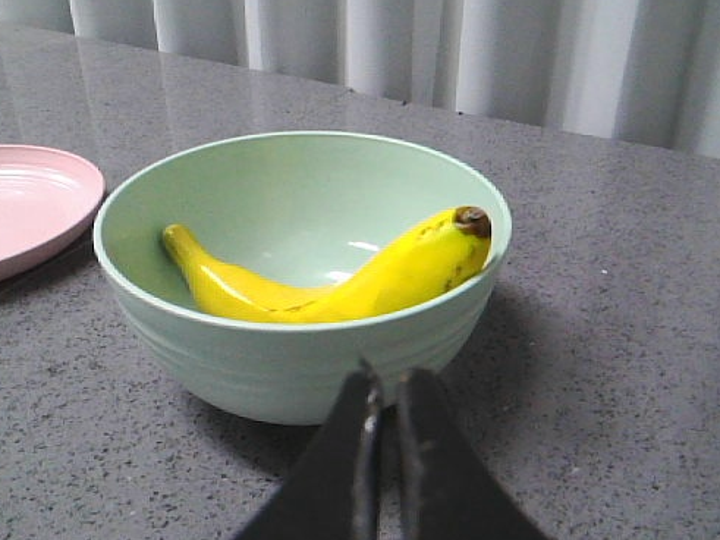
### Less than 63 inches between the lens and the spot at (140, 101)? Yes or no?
Yes.

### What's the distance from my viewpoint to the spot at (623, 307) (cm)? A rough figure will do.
44 centimeters.

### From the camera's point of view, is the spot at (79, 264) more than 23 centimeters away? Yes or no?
Yes.

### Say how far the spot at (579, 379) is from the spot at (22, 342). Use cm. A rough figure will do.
30 centimeters.

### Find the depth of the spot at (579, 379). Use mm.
386 millimeters.

